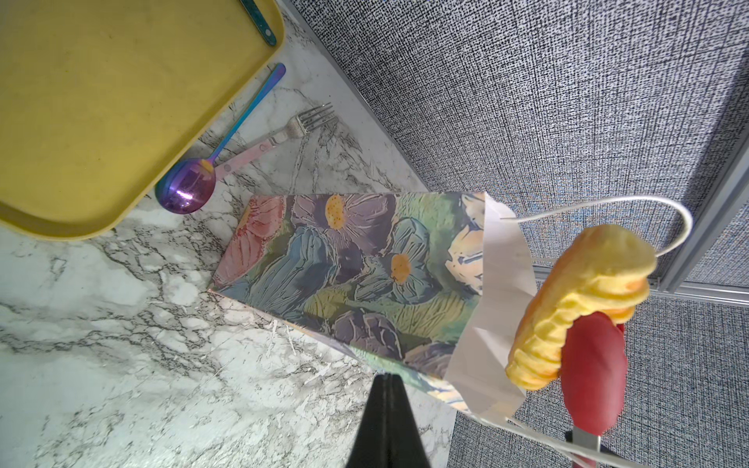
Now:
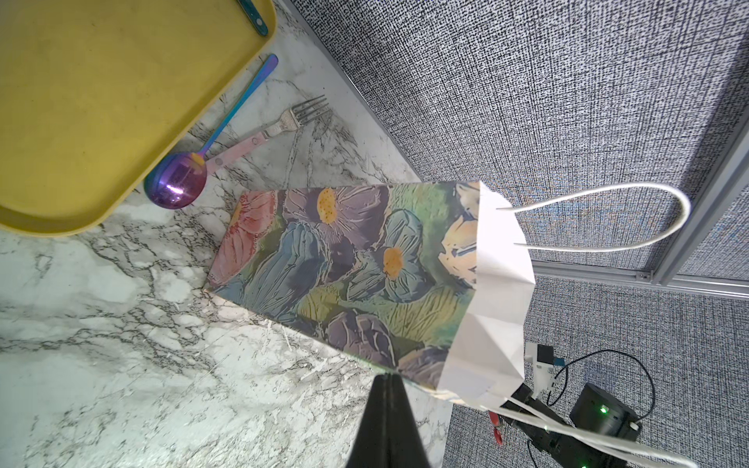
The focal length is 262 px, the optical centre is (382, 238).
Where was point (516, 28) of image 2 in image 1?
[520, 37]
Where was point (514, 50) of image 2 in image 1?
[518, 58]
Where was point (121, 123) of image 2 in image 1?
[135, 130]
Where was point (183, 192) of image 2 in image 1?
[192, 197]
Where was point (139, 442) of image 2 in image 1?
[145, 443]
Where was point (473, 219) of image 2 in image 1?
[478, 229]
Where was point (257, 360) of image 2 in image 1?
[261, 364]
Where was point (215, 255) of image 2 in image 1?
[221, 257]
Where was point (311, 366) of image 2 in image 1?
[315, 371]
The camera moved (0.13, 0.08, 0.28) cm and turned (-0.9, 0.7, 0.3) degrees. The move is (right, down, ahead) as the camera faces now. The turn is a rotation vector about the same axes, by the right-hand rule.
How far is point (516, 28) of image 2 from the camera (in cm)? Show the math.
Same point in image 1: (520, 37)
Lens distortion: small, but non-square pixels can throw off triangulation
Depth ≈ 32.5 cm
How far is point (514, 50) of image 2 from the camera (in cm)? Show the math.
Same point in image 1: (518, 58)
Lens distortion: small, but non-square pixels can throw off triangulation
Depth ≈ 34.6 cm
